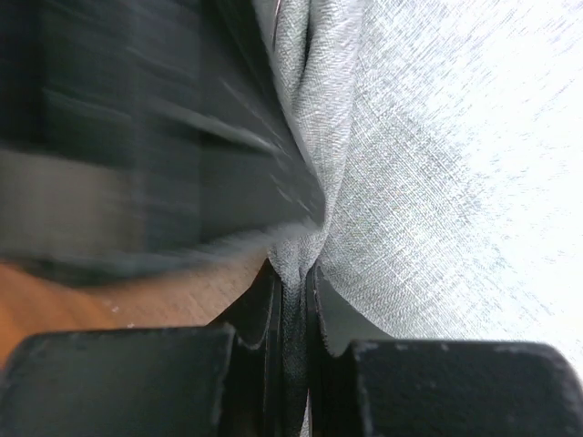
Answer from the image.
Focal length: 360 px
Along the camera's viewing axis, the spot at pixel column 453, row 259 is 6.0 inches out.
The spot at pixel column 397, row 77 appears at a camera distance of 5.9 inches.
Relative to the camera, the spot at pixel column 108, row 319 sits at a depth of 6.3 inches.
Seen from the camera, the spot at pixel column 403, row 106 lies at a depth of 5.9 inches.
